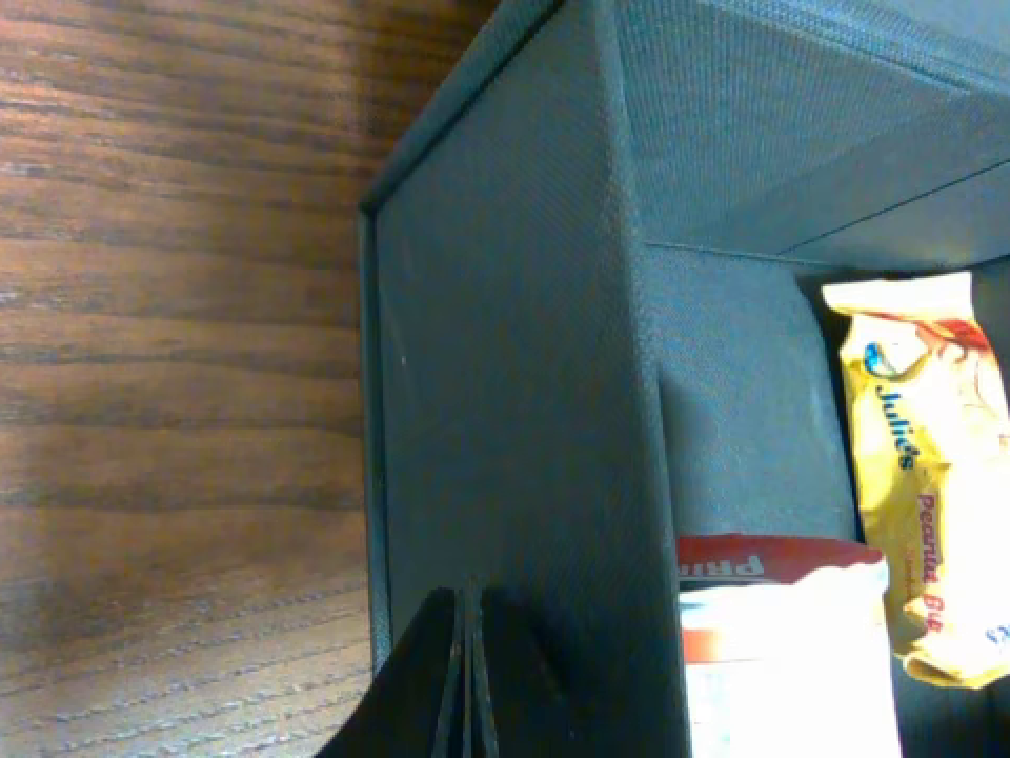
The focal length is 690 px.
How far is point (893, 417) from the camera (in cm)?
18.1
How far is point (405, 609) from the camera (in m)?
0.127
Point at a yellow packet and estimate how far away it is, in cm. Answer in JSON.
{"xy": [973, 622], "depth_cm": 17.2}
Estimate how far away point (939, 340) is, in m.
0.183
